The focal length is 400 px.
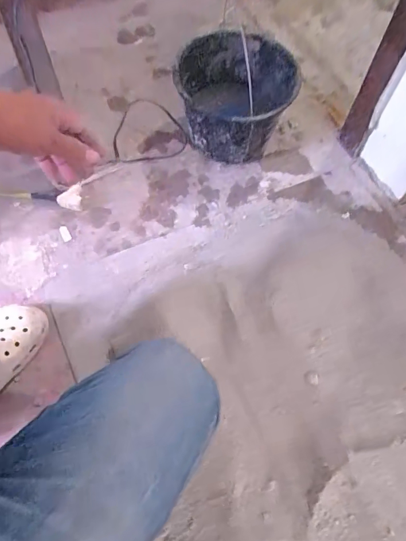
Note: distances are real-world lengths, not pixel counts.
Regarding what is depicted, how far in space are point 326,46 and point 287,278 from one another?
43.65 inches

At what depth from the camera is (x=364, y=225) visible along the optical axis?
0.89m

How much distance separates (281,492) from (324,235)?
456mm

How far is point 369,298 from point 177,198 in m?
0.46

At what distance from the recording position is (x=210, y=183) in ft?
3.06

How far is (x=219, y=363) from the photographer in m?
0.69

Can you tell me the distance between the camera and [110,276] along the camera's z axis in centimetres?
78.8

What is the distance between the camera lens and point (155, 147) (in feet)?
3.14

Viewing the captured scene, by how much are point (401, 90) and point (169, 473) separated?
2.725 feet

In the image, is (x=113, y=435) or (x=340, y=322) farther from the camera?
(x=340, y=322)

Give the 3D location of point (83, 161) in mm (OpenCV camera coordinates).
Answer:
(-134, -121, 450)

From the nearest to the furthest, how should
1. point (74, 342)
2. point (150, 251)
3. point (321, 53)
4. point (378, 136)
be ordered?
point (74, 342) → point (150, 251) → point (378, 136) → point (321, 53)

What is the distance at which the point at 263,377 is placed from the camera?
0.68 m

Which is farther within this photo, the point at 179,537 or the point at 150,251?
the point at 150,251

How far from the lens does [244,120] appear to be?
0.78 meters

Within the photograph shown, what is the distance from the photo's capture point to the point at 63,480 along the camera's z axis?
1.111ft

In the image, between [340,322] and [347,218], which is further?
[347,218]

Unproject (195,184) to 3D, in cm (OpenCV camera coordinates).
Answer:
(-1.7, -19.5, 92.1)

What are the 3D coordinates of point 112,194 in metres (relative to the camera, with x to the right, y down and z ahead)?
(-0.204, -0.170, 0.902)

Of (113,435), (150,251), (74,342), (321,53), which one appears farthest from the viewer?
(321,53)

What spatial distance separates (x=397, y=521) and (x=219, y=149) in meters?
0.76

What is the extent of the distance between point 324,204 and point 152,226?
0.38 metres

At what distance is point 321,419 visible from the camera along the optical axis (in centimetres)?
63.3
